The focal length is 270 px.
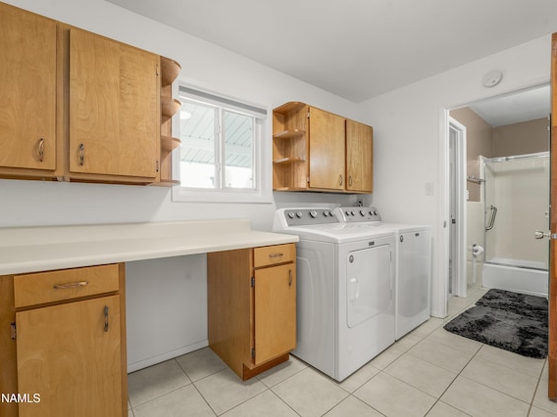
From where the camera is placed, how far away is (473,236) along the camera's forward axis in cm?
391

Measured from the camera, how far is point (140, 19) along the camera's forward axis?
6.18 ft

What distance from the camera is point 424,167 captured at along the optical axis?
2909 millimetres

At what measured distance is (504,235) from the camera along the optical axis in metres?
4.43

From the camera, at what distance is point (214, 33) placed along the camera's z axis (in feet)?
6.91

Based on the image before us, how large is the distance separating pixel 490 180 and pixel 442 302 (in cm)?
288

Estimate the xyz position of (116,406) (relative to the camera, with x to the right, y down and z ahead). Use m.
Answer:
(-0.74, 0.91, 1.23)

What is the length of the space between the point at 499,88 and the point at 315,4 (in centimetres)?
187

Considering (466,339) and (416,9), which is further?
(466,339)

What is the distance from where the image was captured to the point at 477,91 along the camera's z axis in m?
2.55

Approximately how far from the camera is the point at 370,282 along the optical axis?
6.47 ft

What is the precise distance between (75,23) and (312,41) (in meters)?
1.65

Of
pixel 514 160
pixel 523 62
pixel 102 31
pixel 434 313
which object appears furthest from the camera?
pixel 514 160

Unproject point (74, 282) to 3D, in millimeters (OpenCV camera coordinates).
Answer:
(-851, 307, 1114)

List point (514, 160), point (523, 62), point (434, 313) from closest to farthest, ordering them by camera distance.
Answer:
point (523, 62) < point (434, 313) < point (514, 160)

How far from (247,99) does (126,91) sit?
111 cm

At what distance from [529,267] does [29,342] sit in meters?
5.29

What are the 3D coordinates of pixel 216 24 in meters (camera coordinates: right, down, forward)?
(-0.46, -1.37, 2.00)

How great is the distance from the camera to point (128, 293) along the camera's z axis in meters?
1.86

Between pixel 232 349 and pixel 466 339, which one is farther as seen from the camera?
pixel 466 339

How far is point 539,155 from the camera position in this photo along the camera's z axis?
4063mm

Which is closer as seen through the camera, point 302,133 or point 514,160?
point 302,133

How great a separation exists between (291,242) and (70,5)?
79.9 inches
